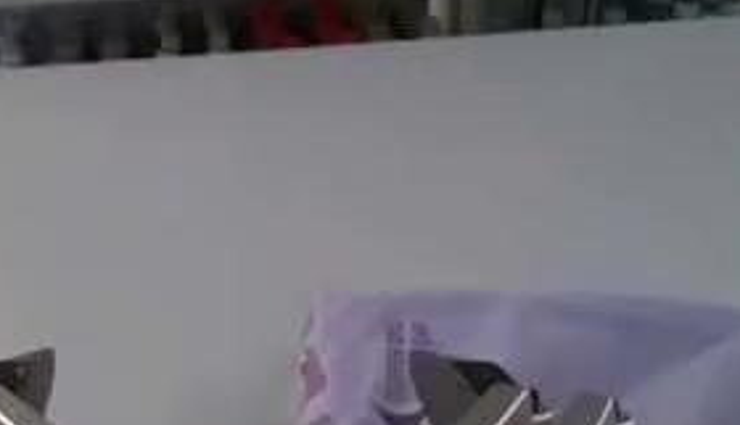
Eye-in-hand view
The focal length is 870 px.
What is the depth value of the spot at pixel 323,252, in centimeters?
37 cm
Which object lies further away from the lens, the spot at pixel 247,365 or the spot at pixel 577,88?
the spot at pixel 577,88
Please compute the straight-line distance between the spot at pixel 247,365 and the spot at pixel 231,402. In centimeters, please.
2 cm
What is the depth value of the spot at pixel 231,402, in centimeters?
29 cm
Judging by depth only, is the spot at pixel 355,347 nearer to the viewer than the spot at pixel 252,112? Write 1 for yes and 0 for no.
1
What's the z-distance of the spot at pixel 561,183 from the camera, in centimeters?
43 cm
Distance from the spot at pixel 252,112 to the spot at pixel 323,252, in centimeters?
14 cm
